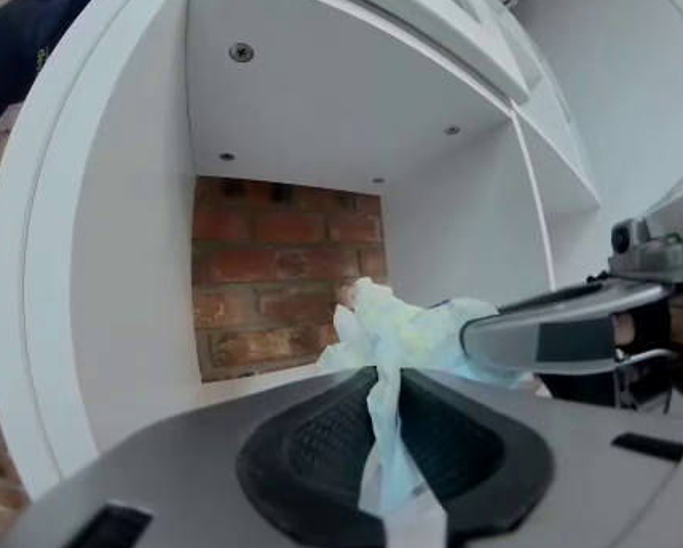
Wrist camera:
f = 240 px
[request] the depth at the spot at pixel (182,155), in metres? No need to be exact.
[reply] approximately 0.17 metres
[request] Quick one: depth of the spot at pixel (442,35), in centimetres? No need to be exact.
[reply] approximately 10 centimetres
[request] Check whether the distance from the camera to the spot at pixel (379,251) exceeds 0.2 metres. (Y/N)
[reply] Y
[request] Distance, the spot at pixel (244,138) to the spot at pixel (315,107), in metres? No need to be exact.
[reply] approximately 0.07 metres
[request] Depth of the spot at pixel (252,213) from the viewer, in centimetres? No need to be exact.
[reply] approximately 36 centimetres
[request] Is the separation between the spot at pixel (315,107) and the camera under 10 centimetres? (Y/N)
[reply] N
